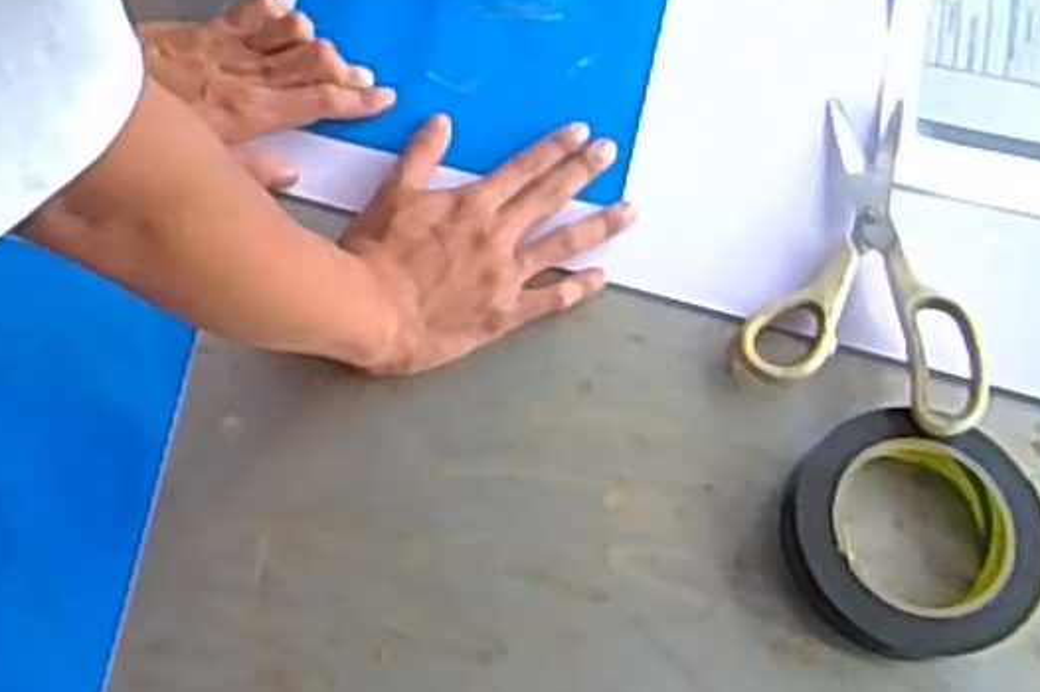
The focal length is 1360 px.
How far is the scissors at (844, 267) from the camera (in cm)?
68.1
